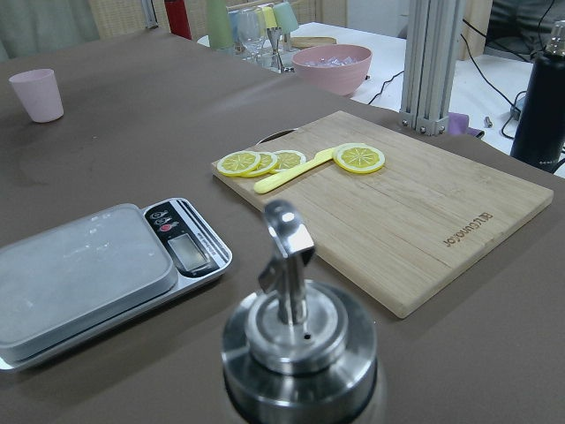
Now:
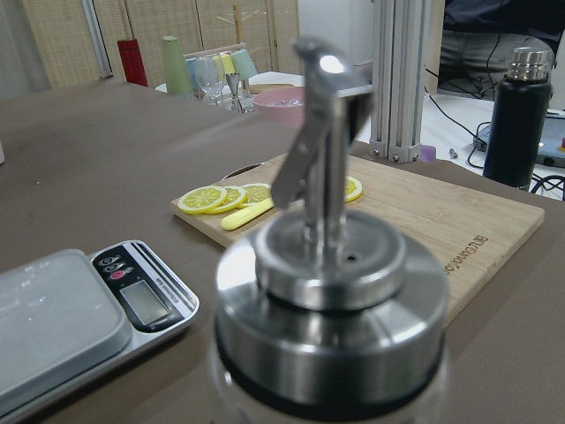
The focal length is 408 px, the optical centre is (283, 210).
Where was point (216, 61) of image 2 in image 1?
[258, 14]
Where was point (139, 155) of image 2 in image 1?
[182, 114]
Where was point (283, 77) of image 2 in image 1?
[326, 29]
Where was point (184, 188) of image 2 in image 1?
[222, 150]
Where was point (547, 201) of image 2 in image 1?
[559, 182]
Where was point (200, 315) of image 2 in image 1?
[233, 266]
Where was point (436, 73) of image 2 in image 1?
[484, 33]
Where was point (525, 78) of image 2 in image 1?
[563, 53]
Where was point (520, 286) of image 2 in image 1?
[514, 261]
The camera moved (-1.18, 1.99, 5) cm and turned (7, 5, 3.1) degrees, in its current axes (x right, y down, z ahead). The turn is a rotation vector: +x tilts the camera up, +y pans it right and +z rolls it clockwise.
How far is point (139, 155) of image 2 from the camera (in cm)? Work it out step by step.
Match in image 1: (182, 114)
Lens distortion: small
With the camera's turn undone = (182, 114) rotated by (-7, -5, -3.1) degrees = (142, 170)
Shift in y = 170 - 155 = 15 px
Pixels from centre = 170 - 210 = -40 px
Depth = (focal length * move down - pixels from centre * move ahead) / shift = (408 * 1.99 - (-40) * 5) / 15 = (811.92 - (-200)) / 15 = 1011.92 / 15 = 67.5 cm
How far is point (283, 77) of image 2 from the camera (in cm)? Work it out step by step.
Match in image 1: (326, 29)
Lens distortion: small
With the camera's turn undone = (326, 29) rotated by (-7, -5, -3.1) degrees = (281, 85)
Shift in y = 85 - 77 = 8 px, too small to triangulate
Estimated depth ≈ 166.1 cm
